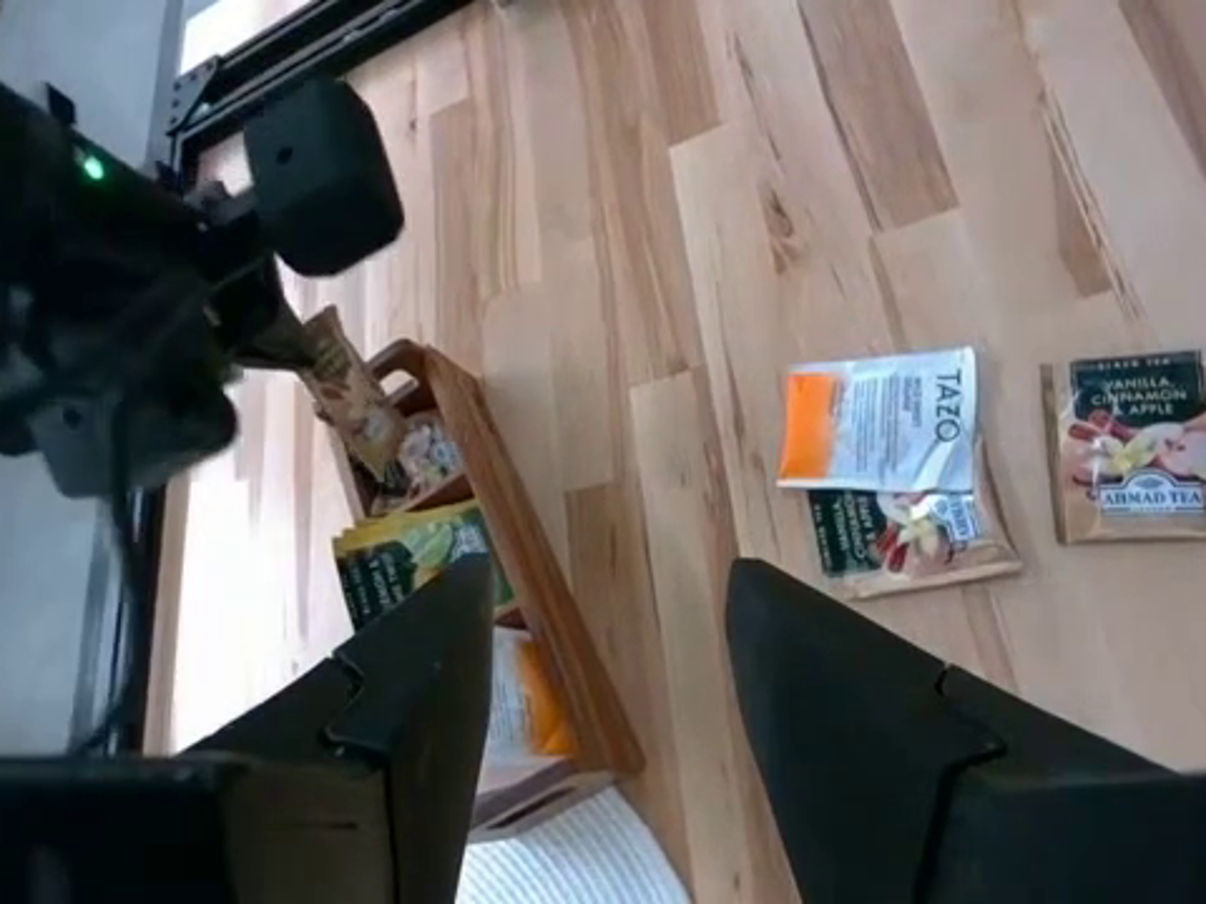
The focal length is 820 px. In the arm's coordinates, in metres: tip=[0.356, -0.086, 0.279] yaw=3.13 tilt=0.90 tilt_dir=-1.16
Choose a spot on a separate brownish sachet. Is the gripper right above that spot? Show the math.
Separate brownish sachet: pixel (1151, 455)
Spot straight below the gripper: (884, 764)
Offset right in the image ≈ 0.118 m
Offset up in the image ≈ 0.107 m
Image right, in the arm's axes = (cos(yaw), sin(yaw)) = (cos(3.13), sin(3.13)) = (-1.000, 0.012)
Image up, in the arm's axes = (-sin(yaw), cos(yaw)) = (-0.012, -1.000)
Move = offset right × image right + offset up × image up = 0.118 × (-1.000, 0.012) + 0.107 × (-0.012, -1.000) = (-0.119, -0.106) m
New position = tip + move = (0.356, -0.086) + (-0.119, -0.106) = (0.237, -0.192) m
Distance to move = √((-0.119)² + (-0.106)²) = 0.159 m
Lined up (within 0.02 m)? 0.159 ≥ 0.02, so no
